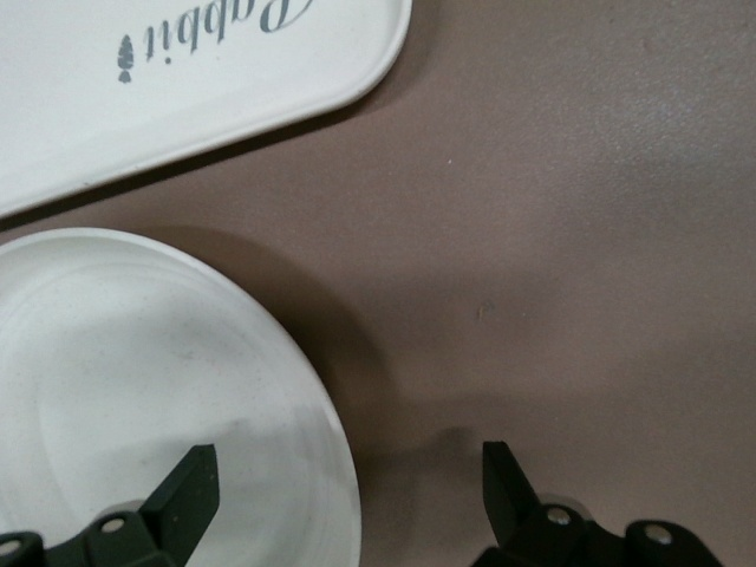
The vertical component of the plate at (137, 357)'s offset from the gripper axis, in the wrist image, is 0.026 meters up.
With respect to the fingers, the plate at (137, 357) is located on the left.
The gripper's remaining advance to be level with the plate at (137, 357) is 0.031 meters.
